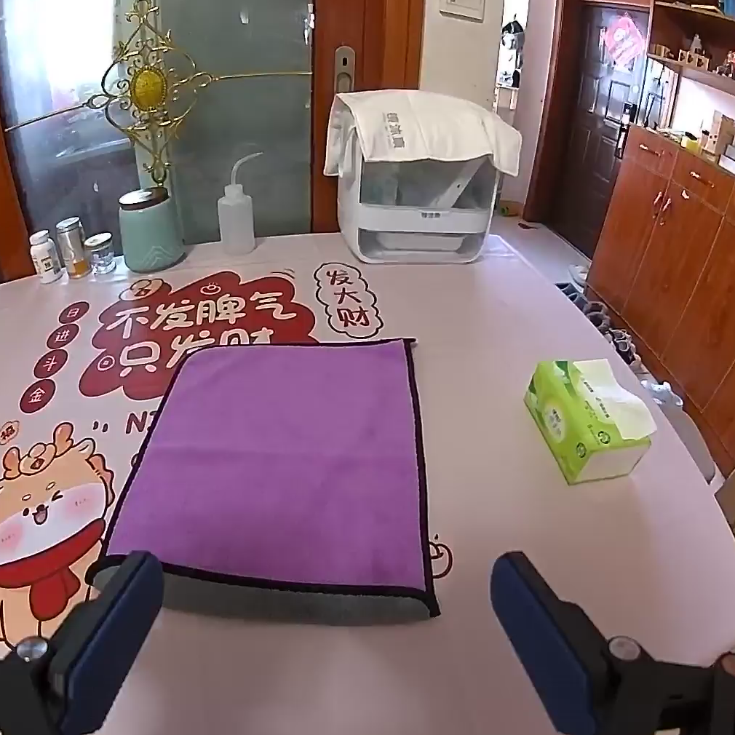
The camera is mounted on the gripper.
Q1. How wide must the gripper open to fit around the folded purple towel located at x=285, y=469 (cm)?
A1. 30 centimetres

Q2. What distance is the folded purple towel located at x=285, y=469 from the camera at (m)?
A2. 0.43 metres

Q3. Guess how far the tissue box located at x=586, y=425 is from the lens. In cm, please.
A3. 40 centimetres

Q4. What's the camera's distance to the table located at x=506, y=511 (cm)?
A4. 41 centimetres

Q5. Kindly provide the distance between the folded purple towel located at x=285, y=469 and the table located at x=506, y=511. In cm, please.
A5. 22 centimetres

